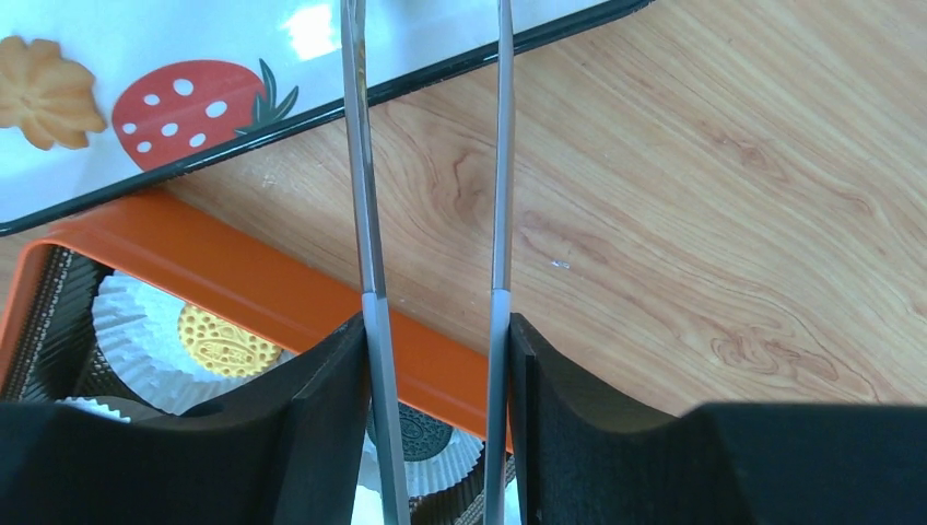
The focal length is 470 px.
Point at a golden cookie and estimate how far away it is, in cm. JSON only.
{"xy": [46, 82], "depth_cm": 18.8}
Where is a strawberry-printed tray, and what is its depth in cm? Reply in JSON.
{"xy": [213, 70], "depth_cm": 19.0}
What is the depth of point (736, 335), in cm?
25.2
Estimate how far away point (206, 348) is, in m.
0.23
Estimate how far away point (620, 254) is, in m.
0.23
